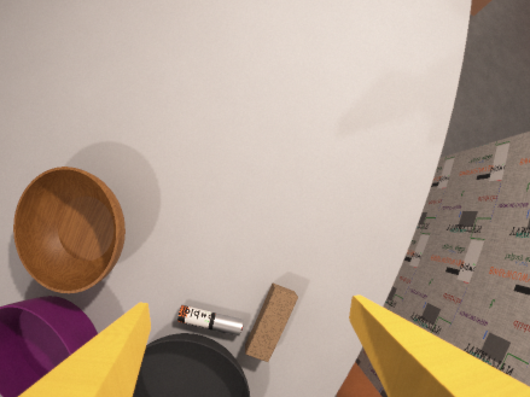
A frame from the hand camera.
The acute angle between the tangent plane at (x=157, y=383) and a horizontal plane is 0°.
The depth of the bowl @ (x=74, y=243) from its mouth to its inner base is 5.0 centimetres.
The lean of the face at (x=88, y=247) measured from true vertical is 90°.
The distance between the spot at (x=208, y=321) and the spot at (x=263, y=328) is 5.6 centimetres.
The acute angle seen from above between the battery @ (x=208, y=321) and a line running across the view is 13°.
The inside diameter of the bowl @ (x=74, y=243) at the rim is 11.5 centimetres.
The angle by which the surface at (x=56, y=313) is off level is 86°.
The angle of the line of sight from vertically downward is 5°.
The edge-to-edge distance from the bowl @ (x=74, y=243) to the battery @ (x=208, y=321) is 7.8 centimetres.
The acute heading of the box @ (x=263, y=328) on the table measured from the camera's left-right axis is 68°.
